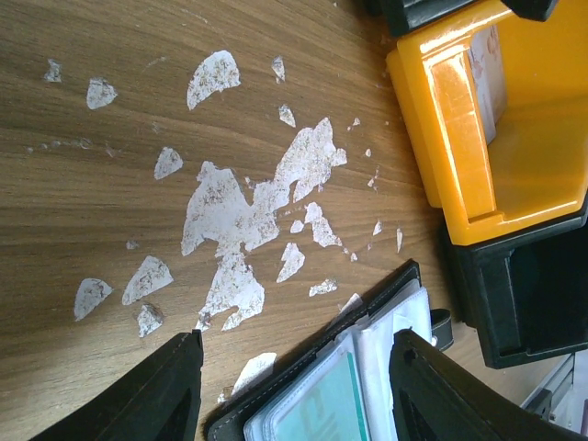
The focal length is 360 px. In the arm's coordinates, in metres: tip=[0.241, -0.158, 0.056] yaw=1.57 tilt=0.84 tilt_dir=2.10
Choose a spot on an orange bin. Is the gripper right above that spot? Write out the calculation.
Orange bin: at (513, 183)
Spot straight below the gripper: (202, 314)
Gap right in the picture ~ 0.177 m
Gap up in the picture ~ 0.049 m
Picture right, in the arm's axes = (cos(yaw), sin(yaw)) = (cos(1.57), sin(1.57)) = (0.001, 1.000)
Picture up, in the arm's axes = (-sin(yaw), cos(yaw)) = (-1.000, 0.001)
Move = gap right * picture right + gap up * picture up = 0.177 * (0.001, 1.000) + 0.049 * (-1.000, 0.001) = (-0.049, 0.177) m
Target = tip + move = (0.241, -0.158) + (-0.049, 0.177) = (0.192, 0.019) m
Distance to move = sqrt((-0.049)**2 + 0.177**2) = 0.184 m
Lined up (within 0.02 m)? 0.184 >= 0.02, so no
